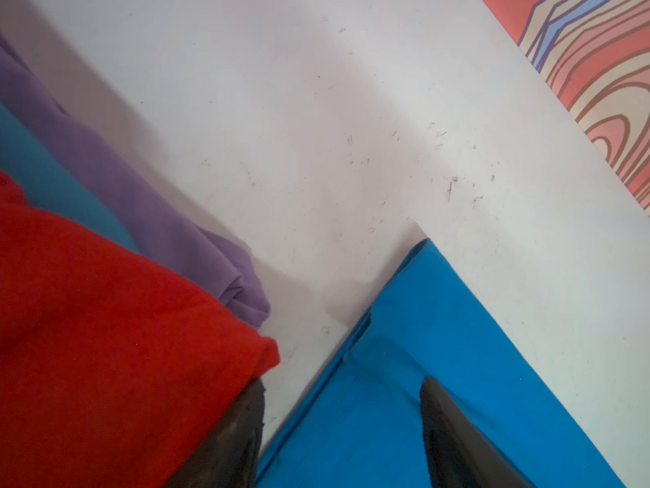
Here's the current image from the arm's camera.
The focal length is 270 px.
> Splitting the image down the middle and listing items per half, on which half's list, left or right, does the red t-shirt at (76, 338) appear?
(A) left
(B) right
(A)
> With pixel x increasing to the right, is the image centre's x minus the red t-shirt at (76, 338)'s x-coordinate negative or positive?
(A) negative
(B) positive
(B)
